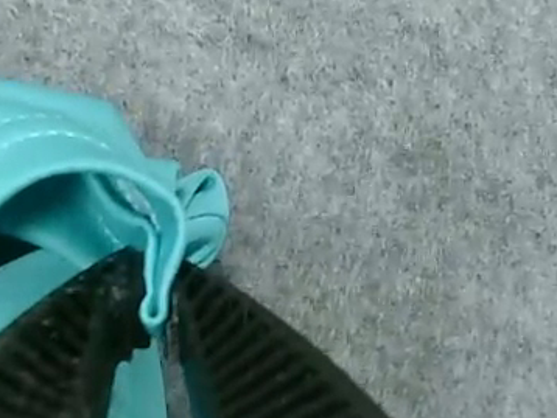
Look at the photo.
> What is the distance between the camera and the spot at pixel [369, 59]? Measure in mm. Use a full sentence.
The distance between the lens and the spot at pixel [369, 59] is 211mm.
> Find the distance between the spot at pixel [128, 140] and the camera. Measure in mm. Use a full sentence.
The distance from the camera to the spot at pixel [128, 140] is 151mm.
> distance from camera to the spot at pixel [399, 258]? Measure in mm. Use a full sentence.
The spot at pixel [399, 258] appears at a camera distance of 202mm.
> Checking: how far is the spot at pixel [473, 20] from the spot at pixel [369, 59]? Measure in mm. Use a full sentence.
Going straight from the spot at pixel [473, 20] to the spot at pixel [369, 59] covers 43mm.
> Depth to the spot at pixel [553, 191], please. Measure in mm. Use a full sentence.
Measured from the camera, the spot at pixel [553, 191] is 229mm away.
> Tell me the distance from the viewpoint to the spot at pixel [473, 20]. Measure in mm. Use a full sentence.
Judging by eye, the spot at pixel [473, 20] is 230mm from the camera.
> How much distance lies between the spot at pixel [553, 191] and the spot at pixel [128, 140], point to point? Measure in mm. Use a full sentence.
The direct distance between the spot at pixel [553, 191] and the spot at pixel [128, 140] works out to 140mm.
